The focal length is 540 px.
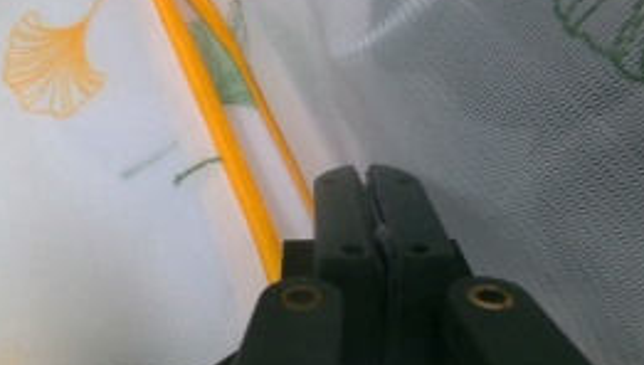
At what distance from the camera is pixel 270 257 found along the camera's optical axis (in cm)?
11.6

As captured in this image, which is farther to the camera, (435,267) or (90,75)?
(90,75)

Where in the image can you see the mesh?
(511, 154)

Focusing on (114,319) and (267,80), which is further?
(267,80)

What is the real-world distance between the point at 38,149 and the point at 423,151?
0.115m

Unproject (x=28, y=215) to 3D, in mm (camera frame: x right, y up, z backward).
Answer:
(-84, -10, -152)

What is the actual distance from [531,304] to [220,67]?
12.3 centimetres

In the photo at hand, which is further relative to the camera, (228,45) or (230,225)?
(228,45)

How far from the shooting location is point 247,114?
155 millimetres

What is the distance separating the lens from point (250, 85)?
0.162m

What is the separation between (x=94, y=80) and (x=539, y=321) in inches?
5.81

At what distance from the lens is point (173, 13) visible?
0.170 metres

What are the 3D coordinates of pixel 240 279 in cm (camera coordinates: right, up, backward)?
(-1.8, -2.2, -11.9)

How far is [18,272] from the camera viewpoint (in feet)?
0.478

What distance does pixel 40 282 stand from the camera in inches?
5.59

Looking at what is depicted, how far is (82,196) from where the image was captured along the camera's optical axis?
0.149m

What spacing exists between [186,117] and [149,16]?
0.044 meters

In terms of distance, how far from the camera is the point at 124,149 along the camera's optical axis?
0.499ft

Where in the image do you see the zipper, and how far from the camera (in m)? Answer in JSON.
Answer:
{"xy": [201, 94], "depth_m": 0.152}
